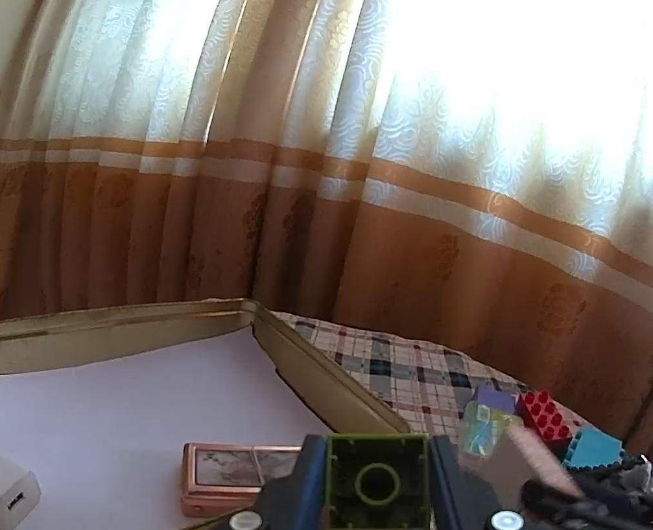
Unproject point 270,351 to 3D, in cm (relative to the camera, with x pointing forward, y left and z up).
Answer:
(32.4, 4.8, -7.1)

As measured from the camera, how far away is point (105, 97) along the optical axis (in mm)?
789

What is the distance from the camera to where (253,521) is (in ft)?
0.229

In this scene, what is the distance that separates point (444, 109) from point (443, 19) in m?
0.151

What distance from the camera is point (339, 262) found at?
0.605 metres

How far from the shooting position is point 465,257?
51.9 centimetres

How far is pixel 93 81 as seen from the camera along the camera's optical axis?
2.636 ft

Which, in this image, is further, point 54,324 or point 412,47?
point 412,47

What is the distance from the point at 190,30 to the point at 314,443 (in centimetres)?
82.5

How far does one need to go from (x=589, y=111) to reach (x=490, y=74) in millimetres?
153

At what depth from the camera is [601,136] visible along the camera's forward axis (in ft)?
1.395

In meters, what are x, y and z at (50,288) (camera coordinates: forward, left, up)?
(0.946, 0.800, -0.020)

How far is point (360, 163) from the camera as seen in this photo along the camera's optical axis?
578mm

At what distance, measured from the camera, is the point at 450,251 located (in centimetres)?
55.1

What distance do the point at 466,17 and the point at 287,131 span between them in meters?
0.333

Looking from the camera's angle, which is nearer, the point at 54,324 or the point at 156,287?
the point at 54,324

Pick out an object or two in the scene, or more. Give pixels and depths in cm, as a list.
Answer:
- copper case (233, 478): 17.6 cm
- gold tin tray (64, 326): 24.2 cm
- green building block (377, 491): 9.6 cm

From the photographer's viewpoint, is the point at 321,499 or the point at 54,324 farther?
the point at 54,324
